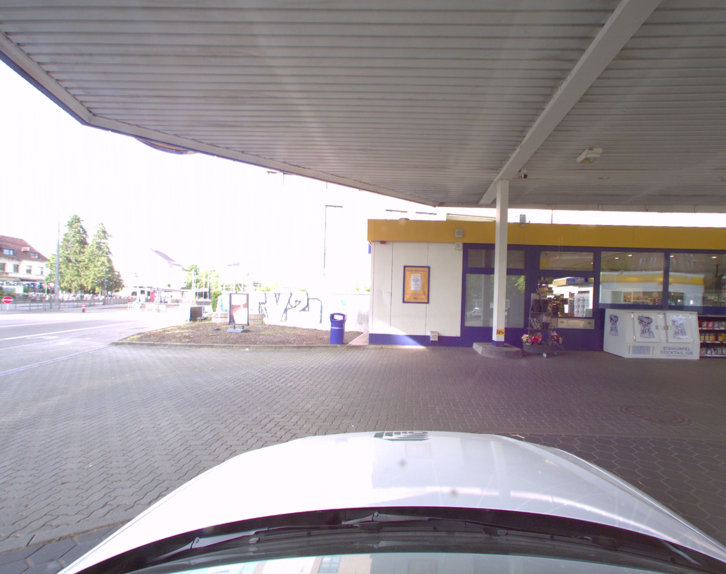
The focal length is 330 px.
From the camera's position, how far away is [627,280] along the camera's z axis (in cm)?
1260

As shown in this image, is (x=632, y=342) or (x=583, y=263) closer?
(x=632, y=342)

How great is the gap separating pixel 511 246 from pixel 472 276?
137 centimetres

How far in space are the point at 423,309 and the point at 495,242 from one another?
2.64m

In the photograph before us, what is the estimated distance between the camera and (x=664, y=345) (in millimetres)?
7401

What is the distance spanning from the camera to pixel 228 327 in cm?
1629

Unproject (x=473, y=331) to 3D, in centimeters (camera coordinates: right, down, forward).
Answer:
(316, 125, 900)

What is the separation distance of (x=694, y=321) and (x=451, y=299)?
605 centimetres

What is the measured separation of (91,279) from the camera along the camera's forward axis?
6764cm

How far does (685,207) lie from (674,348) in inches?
210

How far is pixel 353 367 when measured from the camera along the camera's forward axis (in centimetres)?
695

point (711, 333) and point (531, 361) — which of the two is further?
point (711, 333)

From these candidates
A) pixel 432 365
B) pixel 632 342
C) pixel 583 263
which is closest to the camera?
pixel 432 365

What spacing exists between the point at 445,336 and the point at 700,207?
30.6 ft

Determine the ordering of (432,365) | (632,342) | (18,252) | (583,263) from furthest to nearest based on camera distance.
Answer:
(18,252) → (583,263) → (632,342) → (432,365)

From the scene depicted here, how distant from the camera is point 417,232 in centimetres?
924

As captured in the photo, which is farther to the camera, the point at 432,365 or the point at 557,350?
the point at 557,350

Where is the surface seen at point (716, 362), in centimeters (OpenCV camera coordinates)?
(848, 177, 695)

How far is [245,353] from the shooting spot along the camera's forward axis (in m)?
9.30

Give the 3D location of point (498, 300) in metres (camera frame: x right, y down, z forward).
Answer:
(3.48, 0.33, 8.03)

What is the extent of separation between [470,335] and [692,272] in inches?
462

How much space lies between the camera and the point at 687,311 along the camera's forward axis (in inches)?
294

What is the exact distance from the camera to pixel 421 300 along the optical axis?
9220mm
